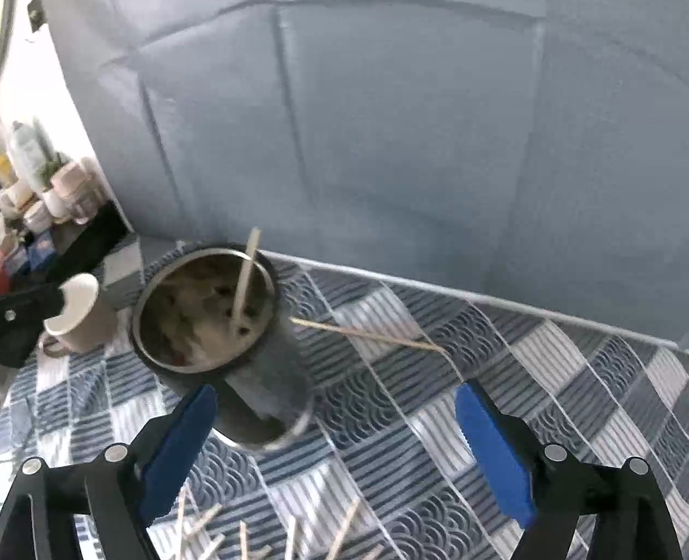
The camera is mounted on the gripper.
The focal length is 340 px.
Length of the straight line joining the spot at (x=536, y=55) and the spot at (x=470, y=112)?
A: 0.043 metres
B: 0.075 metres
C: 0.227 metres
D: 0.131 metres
B: 0.075 metres
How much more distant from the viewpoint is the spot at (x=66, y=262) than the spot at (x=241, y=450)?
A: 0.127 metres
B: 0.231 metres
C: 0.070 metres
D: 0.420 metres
A: 0.127 metres
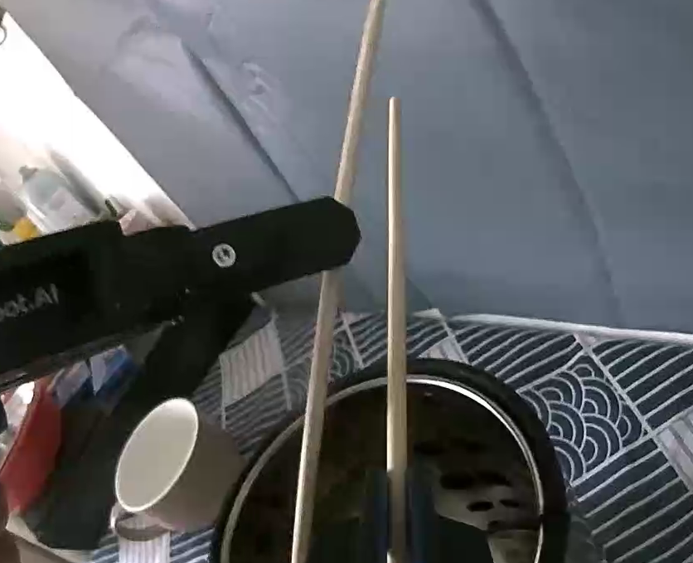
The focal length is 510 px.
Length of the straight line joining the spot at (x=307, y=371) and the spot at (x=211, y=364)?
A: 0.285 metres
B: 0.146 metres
B: 0.146 metres
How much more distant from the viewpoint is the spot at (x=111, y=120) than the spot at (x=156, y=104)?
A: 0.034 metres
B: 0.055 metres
B: 0.055 metres
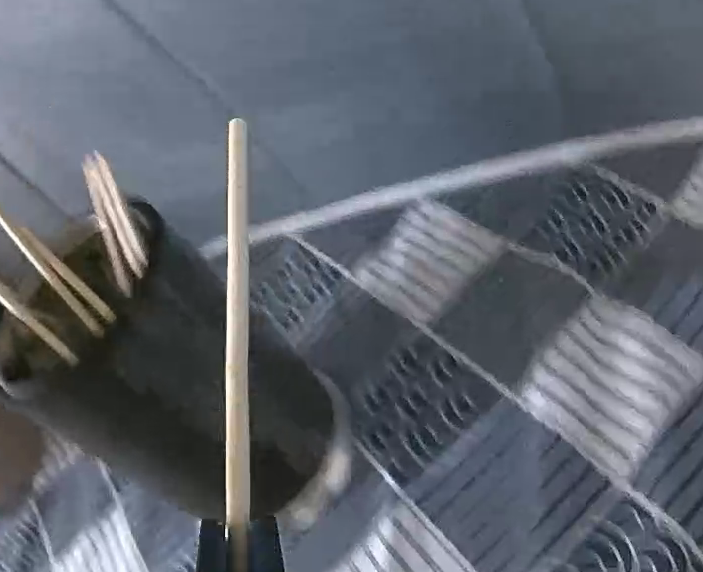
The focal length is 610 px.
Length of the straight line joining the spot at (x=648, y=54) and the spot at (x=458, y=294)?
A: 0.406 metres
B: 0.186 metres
B: 0.186 metres
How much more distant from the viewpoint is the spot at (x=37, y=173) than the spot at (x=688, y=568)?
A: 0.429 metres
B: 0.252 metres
B: 0.252 metres
